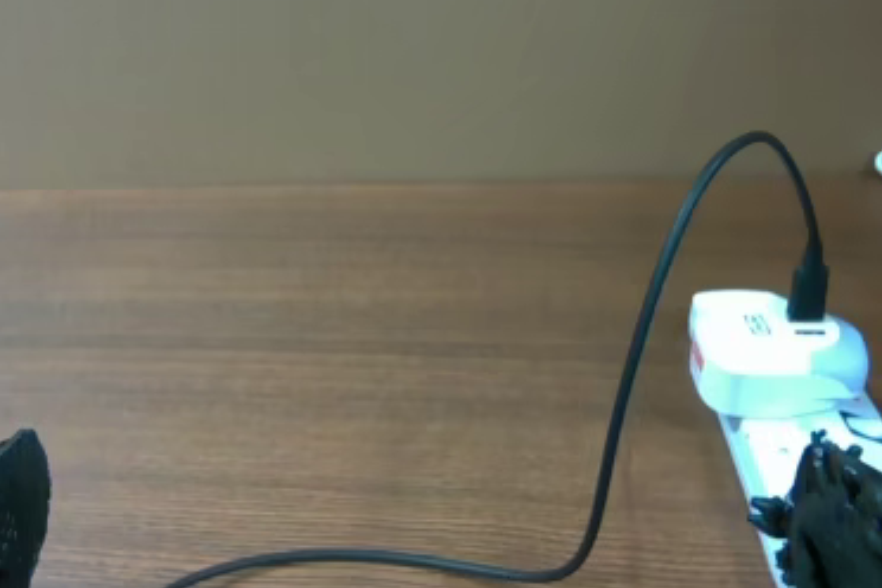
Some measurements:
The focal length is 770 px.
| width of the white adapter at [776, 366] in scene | 70mm |
